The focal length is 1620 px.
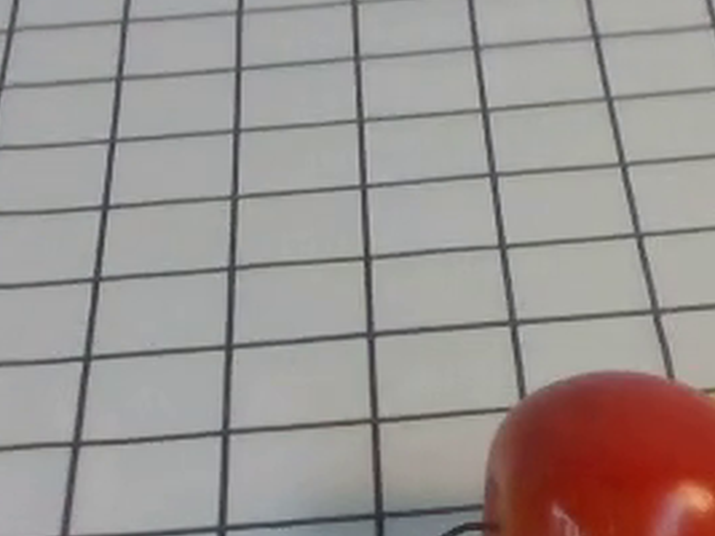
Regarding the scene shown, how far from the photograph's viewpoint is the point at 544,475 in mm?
392

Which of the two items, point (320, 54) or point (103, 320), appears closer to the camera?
point (103, 320)

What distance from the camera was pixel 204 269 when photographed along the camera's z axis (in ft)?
1.90

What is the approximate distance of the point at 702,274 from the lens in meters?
0.55

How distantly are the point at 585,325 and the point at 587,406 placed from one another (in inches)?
5.52

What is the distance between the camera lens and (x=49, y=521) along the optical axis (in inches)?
19.55

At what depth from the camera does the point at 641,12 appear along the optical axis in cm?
67.2

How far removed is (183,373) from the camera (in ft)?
1.77

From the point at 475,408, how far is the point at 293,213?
4.76 inches

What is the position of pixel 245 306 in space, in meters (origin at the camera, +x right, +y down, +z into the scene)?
(-0.039, 0.013, 0.562)

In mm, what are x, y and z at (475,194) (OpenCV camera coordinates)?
(43, -27, 596)

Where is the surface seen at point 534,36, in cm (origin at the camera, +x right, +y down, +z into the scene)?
(7.1, -9.3, 66.8)

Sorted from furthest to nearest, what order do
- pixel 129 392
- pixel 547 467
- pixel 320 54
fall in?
1. pixel 320 54
2. pixel 129 392
3. pixel 547 467

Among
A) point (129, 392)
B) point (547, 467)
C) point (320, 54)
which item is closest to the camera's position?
point (547, 467)

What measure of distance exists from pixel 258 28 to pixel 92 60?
69 mm

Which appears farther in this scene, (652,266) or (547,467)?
(652,266)

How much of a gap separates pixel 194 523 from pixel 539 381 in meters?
0.12

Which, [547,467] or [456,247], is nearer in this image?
[547,467]

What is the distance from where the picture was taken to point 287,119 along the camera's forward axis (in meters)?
0.64

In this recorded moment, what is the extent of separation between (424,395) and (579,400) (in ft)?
0.40

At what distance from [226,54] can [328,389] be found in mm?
199

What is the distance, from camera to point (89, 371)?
545 mm

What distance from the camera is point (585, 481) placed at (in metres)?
0.39
